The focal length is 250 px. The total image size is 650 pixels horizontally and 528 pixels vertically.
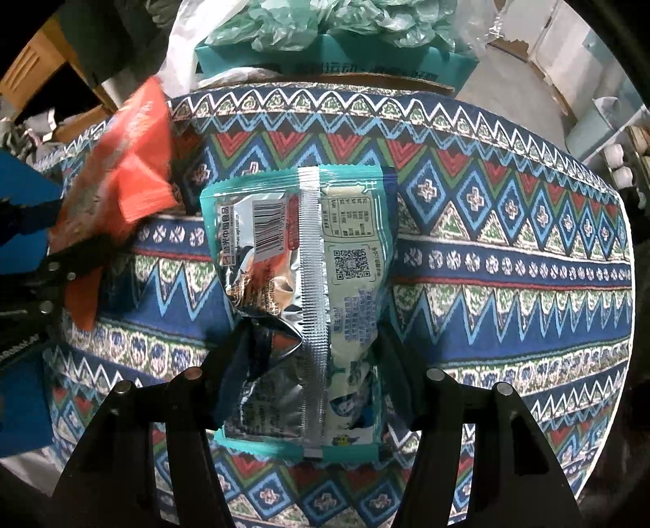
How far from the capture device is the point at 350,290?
0.299 feet

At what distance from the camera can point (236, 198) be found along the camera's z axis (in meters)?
0.100

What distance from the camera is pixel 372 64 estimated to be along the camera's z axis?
0.291 meters

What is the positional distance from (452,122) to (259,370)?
0.235m

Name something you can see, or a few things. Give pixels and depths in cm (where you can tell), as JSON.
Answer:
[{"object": "tablecloth", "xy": [508, 252], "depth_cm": 17.2}, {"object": "orange bag", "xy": [133, 171]}]

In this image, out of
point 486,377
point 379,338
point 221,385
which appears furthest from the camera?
point 486,377

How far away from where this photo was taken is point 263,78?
0.214 metres

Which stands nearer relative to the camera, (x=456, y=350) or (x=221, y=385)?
(x=221, y=385)

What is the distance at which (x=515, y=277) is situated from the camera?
170 mm

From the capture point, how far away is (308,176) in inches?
3.71

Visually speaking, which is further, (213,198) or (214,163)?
(214,163)

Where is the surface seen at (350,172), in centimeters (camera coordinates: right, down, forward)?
(1.4, -3.6, 9.4)

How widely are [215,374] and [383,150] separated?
7.25 inches

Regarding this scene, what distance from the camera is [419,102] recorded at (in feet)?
0.563

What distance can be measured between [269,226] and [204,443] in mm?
78

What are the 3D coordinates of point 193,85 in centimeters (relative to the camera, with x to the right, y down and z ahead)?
(-14.0, -20.6, 21.2)

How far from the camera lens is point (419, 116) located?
6.78 inches

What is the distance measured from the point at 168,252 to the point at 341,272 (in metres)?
0.152
